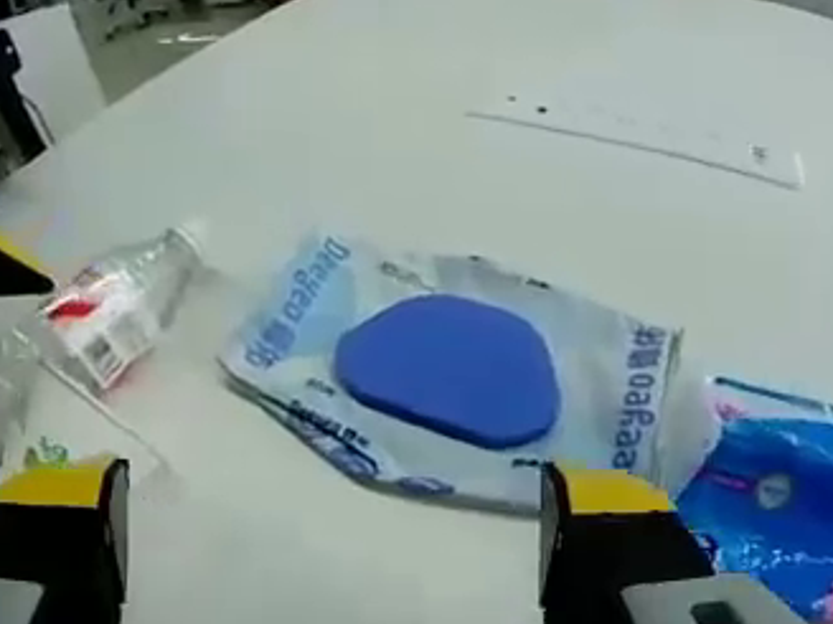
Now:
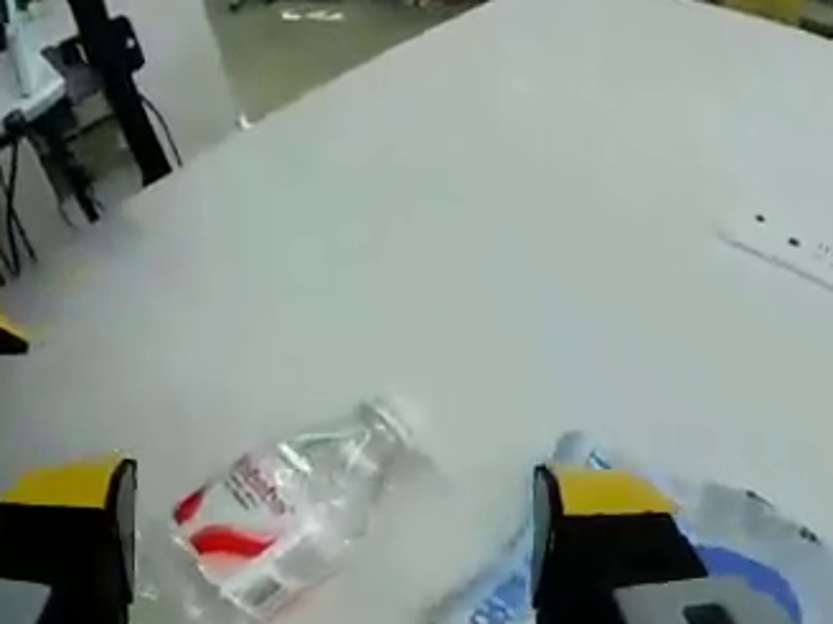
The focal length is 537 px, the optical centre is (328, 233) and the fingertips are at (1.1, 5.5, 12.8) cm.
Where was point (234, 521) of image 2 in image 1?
[77, 296]
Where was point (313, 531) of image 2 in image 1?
[134, 308]
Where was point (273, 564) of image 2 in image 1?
[104, 326]
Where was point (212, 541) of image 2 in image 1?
[61, 309]
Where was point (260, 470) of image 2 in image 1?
[95, 269]
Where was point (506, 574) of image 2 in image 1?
[269, 322]
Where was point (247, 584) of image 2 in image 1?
[85, 338]
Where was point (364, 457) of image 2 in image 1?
[167, 258]
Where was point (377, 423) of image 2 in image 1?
[177, 239]
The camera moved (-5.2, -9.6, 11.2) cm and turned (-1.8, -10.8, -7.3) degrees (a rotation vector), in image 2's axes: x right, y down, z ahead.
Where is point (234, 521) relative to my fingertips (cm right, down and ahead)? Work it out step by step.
Same point in image 1: (77, 296)
Lens distortion: too large to triangulate
Depth by eye ≈ 17.6 cm
Right of the camera ≈ -3.4 cm
Down from the camera ≈ 10.7 cm
Offset = (right, down, depth) - fingertips = (-3.4, 10.7, 17.6) - (1.1, 5.5, 12.8) = (-4.5, 5.2, 4.8) cm
Between the fingers? no
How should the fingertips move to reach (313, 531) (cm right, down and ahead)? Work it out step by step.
Same point in image 1: (134, 308)
Lens distortion: too large to triangulate
Depth by eye ≈ 17.8 cm
Right of the camera ≈ -0.5 cm
Down from the camera ≈ 11.1 cm
Offset = (right, down, depth) - fingertips = (-0.5, 11.1, 17.8) - (1.1, 5.5, 12.8) = (-1.6, 5.6, 5.0) cm
Between the fingers? no
